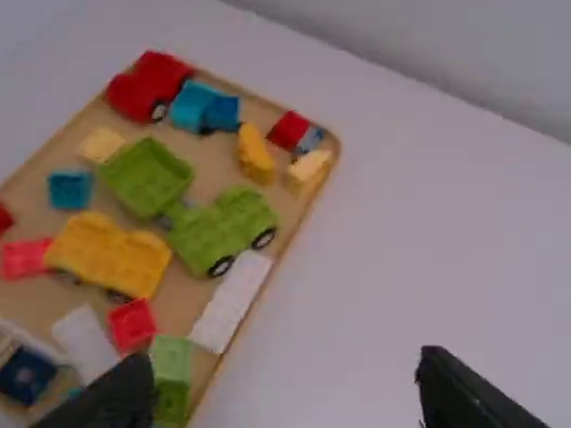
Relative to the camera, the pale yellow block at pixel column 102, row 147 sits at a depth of 41.7 cm.
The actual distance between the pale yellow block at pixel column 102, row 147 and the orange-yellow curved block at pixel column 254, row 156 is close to 15.1 cm.
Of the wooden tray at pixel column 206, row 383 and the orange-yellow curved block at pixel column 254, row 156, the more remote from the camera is the orange-yellow curved block.
